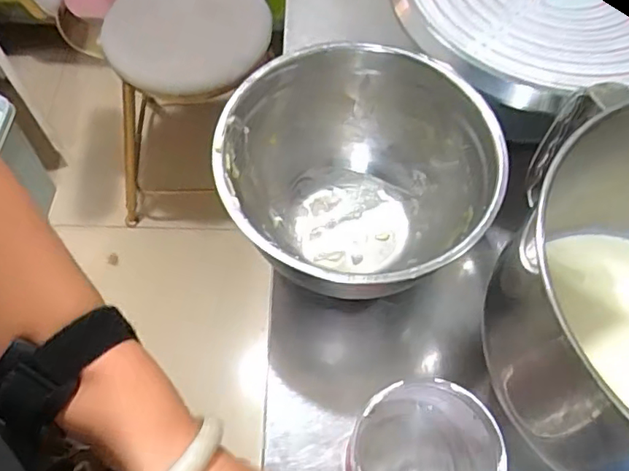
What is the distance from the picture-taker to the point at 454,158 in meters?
0.490

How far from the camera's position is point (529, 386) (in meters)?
0.381

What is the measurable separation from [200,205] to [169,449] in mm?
1172

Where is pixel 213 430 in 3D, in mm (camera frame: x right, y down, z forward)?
(-49, 95, 276)

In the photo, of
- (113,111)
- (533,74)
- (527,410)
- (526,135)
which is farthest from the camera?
(113,111)

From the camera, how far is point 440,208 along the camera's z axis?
0.505 meters

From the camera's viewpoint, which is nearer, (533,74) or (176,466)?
(176,466)

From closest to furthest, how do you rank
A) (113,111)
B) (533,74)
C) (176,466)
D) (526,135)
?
1. (176,466)
2. (533,74)
3. (526,135)
4. (113,111)

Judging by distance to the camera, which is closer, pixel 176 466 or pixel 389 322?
pixel 176 466

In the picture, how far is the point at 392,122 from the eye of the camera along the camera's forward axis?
1.698ft

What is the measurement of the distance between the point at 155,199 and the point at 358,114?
101.1 cm

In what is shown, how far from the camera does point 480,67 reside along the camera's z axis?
456mm

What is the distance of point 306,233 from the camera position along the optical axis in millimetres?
522

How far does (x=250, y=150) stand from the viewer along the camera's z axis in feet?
1.597

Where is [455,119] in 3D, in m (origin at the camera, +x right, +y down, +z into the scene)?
(0.116, -0.096, 0.469)

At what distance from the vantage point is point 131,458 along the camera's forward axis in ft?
0.835

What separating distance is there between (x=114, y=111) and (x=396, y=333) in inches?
55.42

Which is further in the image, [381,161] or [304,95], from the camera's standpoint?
[381,161]

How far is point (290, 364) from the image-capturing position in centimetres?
56.9

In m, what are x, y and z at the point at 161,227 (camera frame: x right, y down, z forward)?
(-0.393, -0.022, 1.461)

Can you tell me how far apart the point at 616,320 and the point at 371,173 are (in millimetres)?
242

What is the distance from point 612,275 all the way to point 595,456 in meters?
0.153

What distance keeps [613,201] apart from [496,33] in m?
0.165
